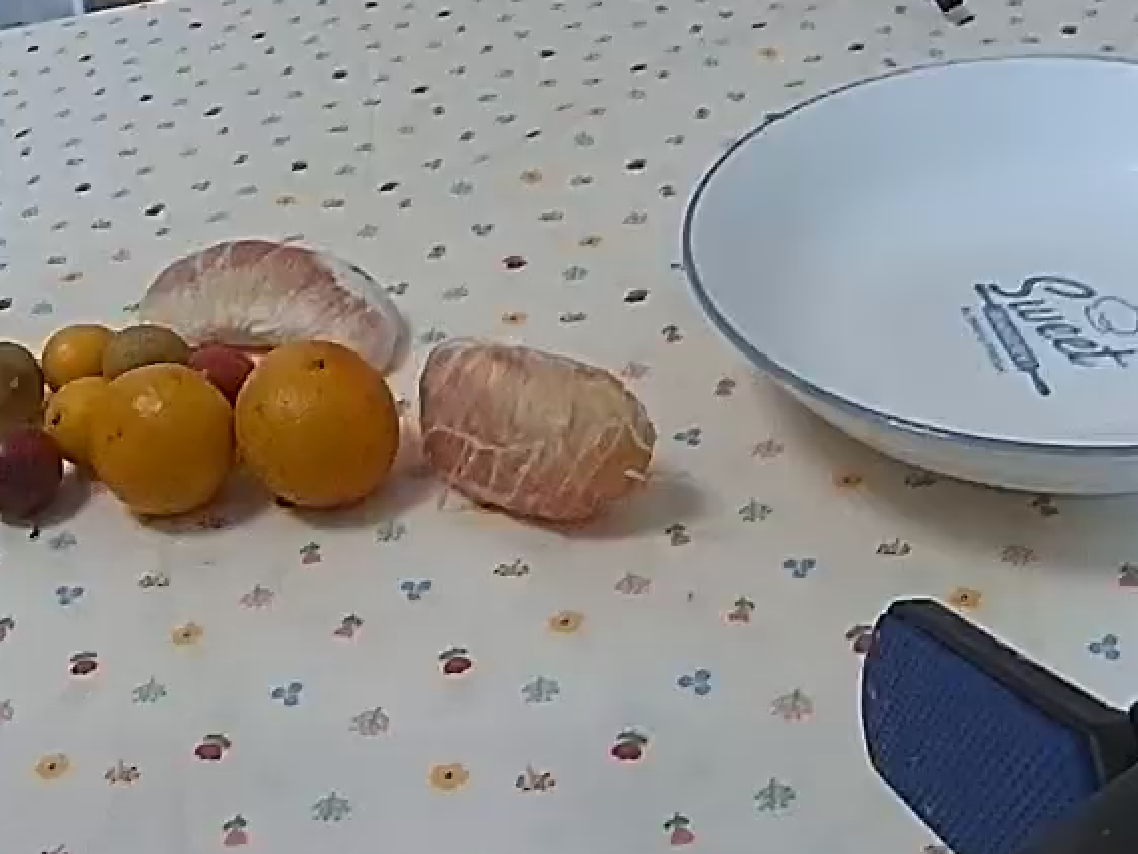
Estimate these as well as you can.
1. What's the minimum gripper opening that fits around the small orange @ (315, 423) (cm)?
4.0 cm.
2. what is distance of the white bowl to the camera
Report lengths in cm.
38.7 cm.
